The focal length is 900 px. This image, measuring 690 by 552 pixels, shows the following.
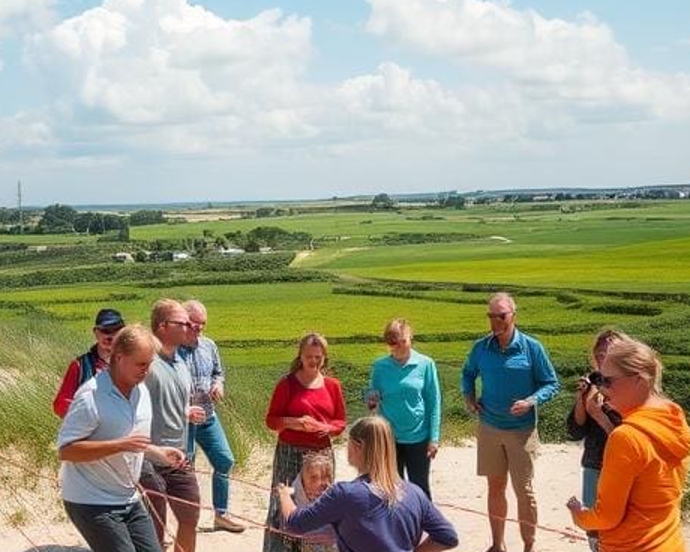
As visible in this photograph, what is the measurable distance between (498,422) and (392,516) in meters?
3.28

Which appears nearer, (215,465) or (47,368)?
(215,465)

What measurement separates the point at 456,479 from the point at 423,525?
6164mm

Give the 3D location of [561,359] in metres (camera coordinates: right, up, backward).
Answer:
(4.73, -1.89, -20.59)

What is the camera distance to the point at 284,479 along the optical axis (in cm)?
643

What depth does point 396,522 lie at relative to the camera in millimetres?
3754

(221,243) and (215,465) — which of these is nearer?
(215,465)

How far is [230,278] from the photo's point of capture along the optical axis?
45.8 metres

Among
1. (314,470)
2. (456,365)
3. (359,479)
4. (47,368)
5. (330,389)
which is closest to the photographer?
(359,479)

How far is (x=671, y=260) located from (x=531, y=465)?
1766 inches

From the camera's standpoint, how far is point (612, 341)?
473 cm

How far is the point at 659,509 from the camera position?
391 centimetres

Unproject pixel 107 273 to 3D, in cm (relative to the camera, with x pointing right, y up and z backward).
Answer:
(-1311, 11, -4832)

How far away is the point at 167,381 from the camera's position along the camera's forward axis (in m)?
6.14

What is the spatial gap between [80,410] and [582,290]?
33.8m

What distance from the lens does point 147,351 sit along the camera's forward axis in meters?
4.62

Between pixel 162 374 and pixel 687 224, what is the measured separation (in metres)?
83.8

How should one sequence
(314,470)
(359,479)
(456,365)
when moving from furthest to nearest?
(456,365) > (314,470) > (359,479)

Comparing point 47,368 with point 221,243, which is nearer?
point 47,368

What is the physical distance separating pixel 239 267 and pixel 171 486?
45833mm

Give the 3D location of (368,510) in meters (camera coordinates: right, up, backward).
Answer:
(0.09, -0.97, -3.70)

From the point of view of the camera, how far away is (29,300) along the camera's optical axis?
3588 centimetres

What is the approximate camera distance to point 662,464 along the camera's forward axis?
391 cm
